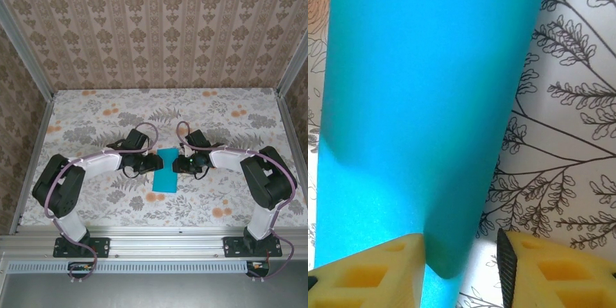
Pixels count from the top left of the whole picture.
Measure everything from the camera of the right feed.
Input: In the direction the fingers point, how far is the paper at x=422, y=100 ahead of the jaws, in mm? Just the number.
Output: 12
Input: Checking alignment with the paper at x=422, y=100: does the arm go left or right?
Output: left
